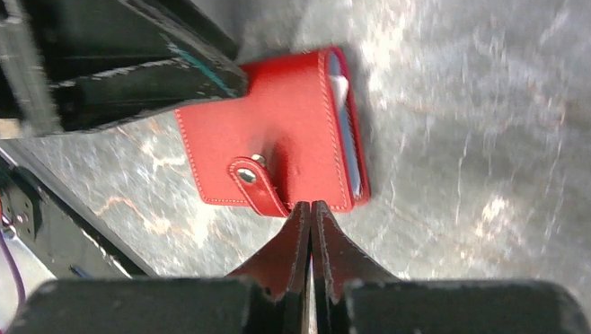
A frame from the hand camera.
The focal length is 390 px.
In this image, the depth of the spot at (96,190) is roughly 347 mm.
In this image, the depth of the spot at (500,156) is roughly 149 mm.
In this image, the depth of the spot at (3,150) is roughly 438 mm.
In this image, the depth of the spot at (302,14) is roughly 178 mm.
